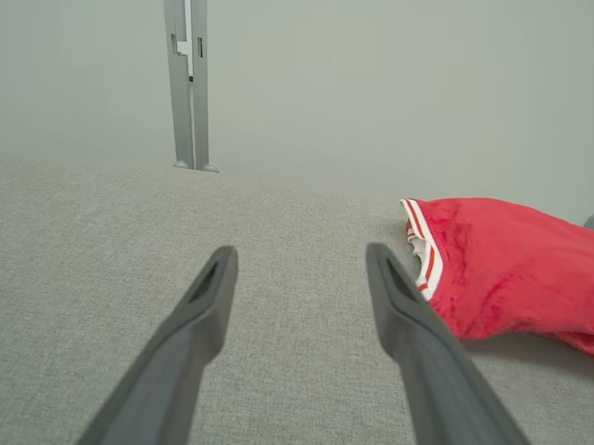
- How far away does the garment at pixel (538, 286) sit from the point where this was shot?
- 24.2 cm
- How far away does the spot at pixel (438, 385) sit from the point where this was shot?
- 6.6 cm
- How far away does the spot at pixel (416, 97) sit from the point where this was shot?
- 73.1 cm
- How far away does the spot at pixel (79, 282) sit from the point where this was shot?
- 25.8 cm
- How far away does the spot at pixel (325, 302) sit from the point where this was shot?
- 27.3 cm
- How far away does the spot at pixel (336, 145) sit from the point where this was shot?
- 78.9 cm
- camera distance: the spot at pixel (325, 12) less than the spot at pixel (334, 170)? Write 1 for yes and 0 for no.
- 1
